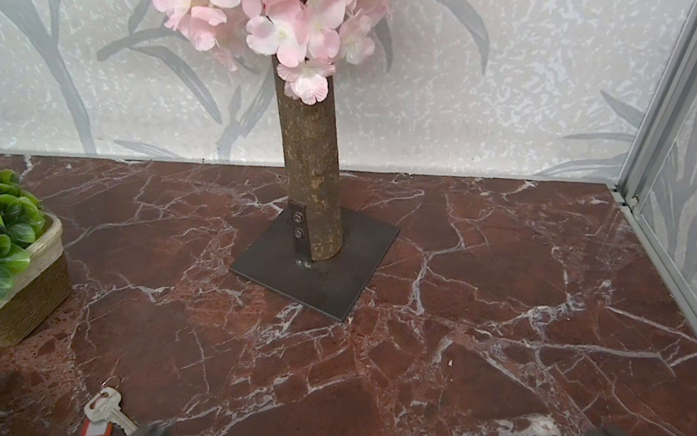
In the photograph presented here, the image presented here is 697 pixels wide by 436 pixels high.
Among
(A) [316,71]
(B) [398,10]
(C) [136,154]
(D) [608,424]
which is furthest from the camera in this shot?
(C) [136,154]

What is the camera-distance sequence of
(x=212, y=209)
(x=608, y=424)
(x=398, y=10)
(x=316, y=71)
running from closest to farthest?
(x=316, y=71) → (x=608, y=424) → (x=398, y=10) → (x=212, y=209)

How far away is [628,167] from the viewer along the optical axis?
590mm

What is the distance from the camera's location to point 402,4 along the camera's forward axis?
1.674ft

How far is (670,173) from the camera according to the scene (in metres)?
0.55

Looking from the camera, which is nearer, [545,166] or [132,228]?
[132,228]

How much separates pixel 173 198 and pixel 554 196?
0.50 meters

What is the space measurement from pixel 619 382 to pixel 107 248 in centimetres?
54.2

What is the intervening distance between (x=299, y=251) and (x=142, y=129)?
33.9cm

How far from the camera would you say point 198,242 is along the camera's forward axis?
513 millimetres

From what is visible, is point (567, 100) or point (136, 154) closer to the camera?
point (567, 100)

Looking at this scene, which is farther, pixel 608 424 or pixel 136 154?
pixel 136 154

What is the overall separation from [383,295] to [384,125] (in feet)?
0.83

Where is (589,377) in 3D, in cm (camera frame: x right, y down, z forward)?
(21.9, 13.4, 38.3)

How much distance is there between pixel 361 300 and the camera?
17.70 inches

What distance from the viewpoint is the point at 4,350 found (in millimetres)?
419

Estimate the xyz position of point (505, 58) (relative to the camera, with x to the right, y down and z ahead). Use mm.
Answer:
(202, -191, 534)

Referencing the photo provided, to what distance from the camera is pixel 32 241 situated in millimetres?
391

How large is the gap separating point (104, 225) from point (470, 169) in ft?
1.61

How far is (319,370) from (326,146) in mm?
188

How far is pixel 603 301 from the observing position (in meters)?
0.44

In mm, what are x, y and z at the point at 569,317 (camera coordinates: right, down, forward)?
(226, 94, 429)

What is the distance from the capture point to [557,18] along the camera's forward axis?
497 millimetres
